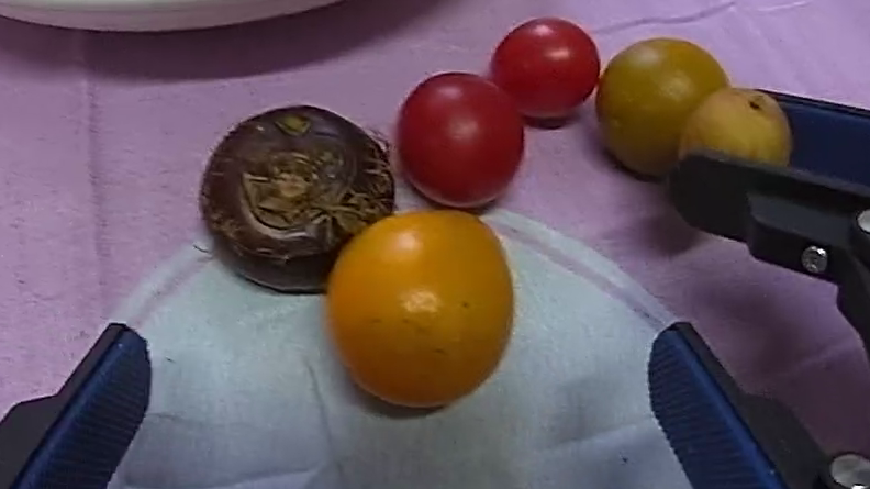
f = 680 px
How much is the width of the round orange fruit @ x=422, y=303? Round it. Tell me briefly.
In reality, the round orange fruit @ x=422, y=303 is 3cm wide.
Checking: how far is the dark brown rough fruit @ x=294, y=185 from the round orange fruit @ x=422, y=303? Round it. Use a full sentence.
The Euclidean distance from the dark brown rough fruit @ x=294, y=185 to the round orange fruit @ x=422, y=303 measures 4cm.
